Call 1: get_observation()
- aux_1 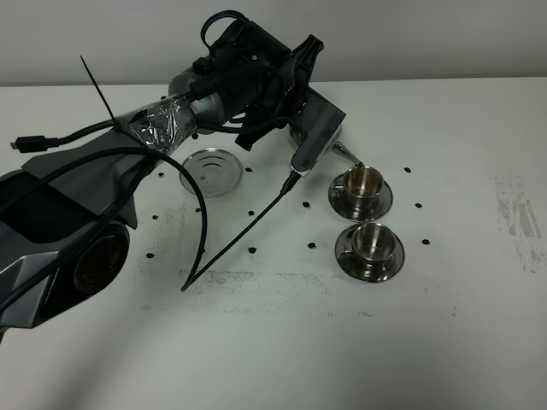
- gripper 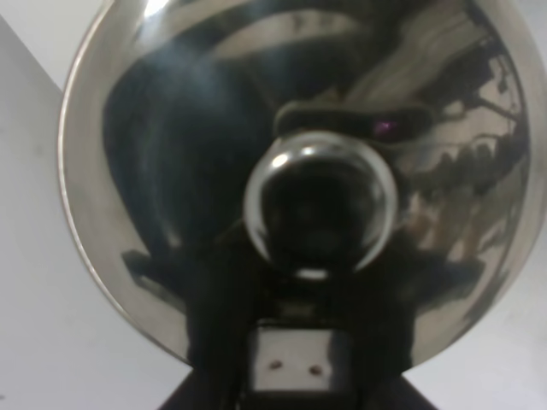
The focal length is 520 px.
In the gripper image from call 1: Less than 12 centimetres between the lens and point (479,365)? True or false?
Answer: false
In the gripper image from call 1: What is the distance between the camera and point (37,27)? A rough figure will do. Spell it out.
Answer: twenty-nine centimetres
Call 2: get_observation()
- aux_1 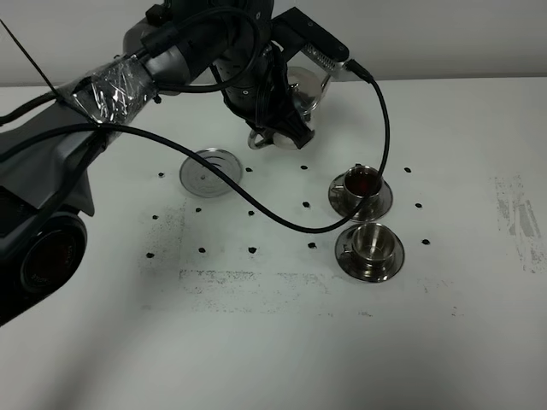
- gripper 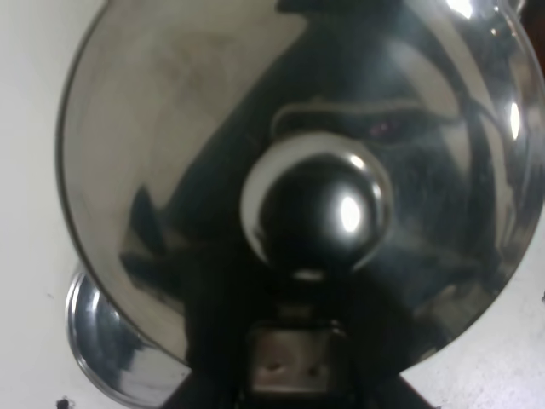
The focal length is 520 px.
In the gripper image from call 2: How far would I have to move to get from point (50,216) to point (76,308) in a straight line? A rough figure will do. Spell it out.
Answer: six centimetres
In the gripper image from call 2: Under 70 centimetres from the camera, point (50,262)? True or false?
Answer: true
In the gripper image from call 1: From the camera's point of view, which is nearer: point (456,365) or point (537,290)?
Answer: point (537,290)
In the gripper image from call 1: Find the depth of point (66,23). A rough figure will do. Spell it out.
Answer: twenty-eight centimetres
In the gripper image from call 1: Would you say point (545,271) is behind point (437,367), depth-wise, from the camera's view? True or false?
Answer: false
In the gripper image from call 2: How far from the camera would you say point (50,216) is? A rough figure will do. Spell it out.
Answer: thirty centimetres
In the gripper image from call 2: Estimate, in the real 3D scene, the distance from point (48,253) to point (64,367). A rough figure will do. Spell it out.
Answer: seven centimetres
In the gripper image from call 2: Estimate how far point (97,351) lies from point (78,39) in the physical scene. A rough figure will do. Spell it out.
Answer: seventeen centimetres
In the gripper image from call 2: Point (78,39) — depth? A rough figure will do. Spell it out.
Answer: twenty-nine centimetres
